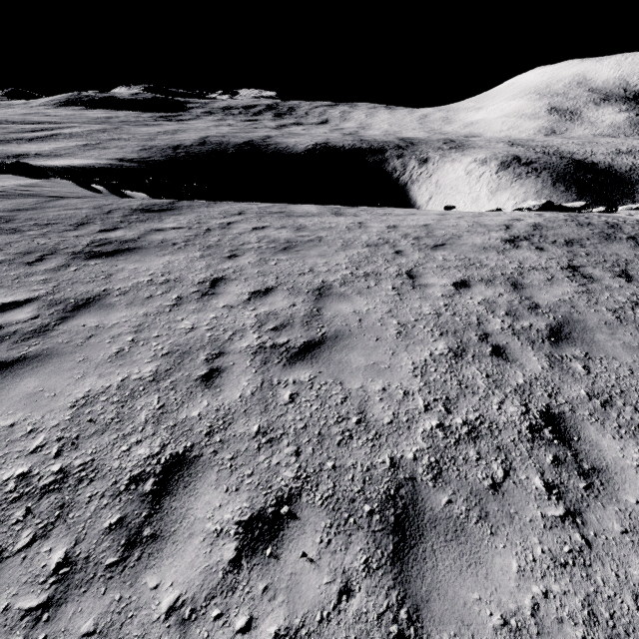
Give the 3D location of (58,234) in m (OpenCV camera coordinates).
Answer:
(-6.87, -2.25, 8.41)

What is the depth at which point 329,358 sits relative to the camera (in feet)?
14.7

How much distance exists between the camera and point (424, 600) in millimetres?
2268

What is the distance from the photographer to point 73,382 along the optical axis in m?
3.93

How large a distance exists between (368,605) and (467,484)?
1372 millimetres

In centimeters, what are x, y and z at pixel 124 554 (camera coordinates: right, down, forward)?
(-149, 180, 244)

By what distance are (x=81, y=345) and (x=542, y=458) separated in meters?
5.89

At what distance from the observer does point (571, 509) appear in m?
2.84

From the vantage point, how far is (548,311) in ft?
19.2

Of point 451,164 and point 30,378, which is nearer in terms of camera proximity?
point 30,378

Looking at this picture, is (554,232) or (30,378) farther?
(554,232)

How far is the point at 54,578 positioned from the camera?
2.30 metres

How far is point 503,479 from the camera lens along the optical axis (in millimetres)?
3055

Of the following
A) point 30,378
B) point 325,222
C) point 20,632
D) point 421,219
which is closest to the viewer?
point 20,632

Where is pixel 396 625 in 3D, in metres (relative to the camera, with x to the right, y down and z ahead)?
(0.52, 2.04, 2.13)

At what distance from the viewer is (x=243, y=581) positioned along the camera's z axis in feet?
7.63

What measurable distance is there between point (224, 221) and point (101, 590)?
9343 millimetres

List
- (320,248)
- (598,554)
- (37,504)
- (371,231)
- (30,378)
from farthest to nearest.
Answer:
1. (371,231)
2. (320,248)
3. (30,378)
4. (37,504)
5. (598,554)

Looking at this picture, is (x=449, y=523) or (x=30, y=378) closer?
(x=449, y=523)

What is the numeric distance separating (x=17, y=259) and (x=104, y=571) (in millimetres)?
7526

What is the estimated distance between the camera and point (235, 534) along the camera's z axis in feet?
8.46

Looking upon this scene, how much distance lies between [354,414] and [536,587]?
198 cm

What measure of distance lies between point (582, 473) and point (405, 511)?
187 centimetres
